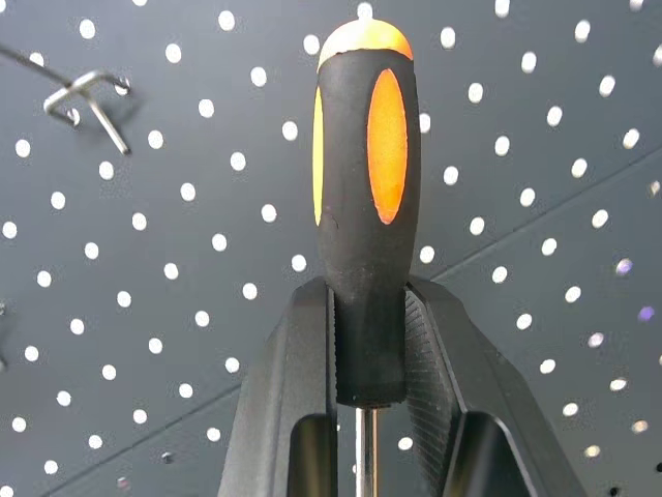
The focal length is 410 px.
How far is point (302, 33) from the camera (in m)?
0.154
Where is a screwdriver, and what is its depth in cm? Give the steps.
Pixel: (366, 132)
Opposite edges: (321, 257), (411, 257)
Size in pixels = 411 - 321 = 90 px
True size: about 1.9 cm
Depth = focal length * true size / size in pixels = 410 * 1.9 / 90 = 8.7 cm
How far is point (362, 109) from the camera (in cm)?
7.9
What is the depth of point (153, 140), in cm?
15.9
